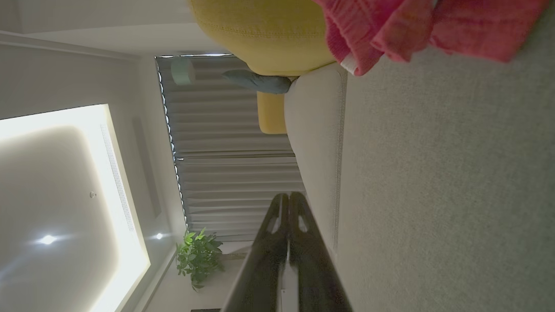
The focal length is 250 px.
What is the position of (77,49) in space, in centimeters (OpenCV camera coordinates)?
(-188.2, -100.3, 247.6)

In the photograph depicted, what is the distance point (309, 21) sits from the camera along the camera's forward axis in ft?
1.677

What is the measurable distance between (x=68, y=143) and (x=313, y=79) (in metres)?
2.484

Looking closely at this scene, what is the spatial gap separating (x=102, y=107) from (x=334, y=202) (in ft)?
9.799

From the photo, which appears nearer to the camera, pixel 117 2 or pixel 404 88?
pixel 404 88

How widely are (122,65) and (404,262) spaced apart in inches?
154.63

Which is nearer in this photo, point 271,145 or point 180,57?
point 180,57

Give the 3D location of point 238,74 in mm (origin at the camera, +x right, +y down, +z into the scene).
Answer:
(-285, -588, 1909)

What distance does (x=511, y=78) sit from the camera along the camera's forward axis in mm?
118

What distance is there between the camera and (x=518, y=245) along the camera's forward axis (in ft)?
0.370

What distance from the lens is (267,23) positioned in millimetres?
512

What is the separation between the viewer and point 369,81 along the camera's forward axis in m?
0.285

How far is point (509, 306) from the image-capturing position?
0.379 feet

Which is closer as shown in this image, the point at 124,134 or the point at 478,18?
the point at 478,18

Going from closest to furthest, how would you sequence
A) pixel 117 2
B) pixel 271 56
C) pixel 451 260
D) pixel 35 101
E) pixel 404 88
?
pixel 451 260 < pixel 404 88 < pixel 271 56 < pixel 117 2 < pixel 35 101

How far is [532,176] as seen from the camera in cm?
10.8

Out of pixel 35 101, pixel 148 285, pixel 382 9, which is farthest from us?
pixel 148 285

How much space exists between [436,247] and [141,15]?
2081 mm

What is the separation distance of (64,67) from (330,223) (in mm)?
2924

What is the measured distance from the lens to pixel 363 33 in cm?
13.0

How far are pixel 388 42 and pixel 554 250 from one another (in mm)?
118

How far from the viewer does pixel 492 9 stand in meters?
0.115

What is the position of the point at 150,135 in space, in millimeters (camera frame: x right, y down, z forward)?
(-1852, -294, 3794)
